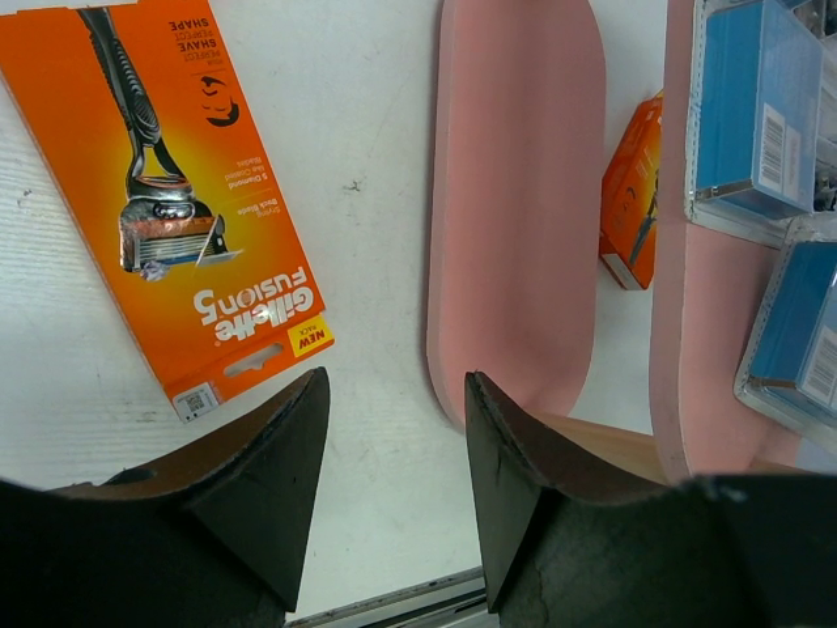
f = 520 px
After rotating the image a quarter turn to the right, would the orange Gillette pack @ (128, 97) sit below or above the pink tier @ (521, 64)?
Above
If the arm reached for the image centre instead of the orange Gillette pack, which way would it need to shift to reach the orange Gillette pack, right or left?
Left
Of the statements the orange Gillette pack is nearer or the pink tier is nearer, regarding closeness to the lens, which one holds?
The orange Gillette pack is nearer
